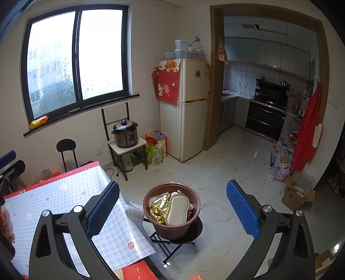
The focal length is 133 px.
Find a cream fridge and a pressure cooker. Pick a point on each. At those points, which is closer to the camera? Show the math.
Cream fridge: pixel (189, 108), depth ≈ 153.6 cm
Pressure cooker: pixel (125, 133), depth ≈ 133.3 cm
Compare the depths: 133.3 < 153.6
Closer: pressure cooker
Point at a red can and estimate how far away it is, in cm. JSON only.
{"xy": [190, 211], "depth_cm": 57.1}
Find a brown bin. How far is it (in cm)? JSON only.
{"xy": [172, 228], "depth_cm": 44.4}
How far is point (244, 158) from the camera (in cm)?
195.6
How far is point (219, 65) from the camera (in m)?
1.551
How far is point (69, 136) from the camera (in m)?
1.201
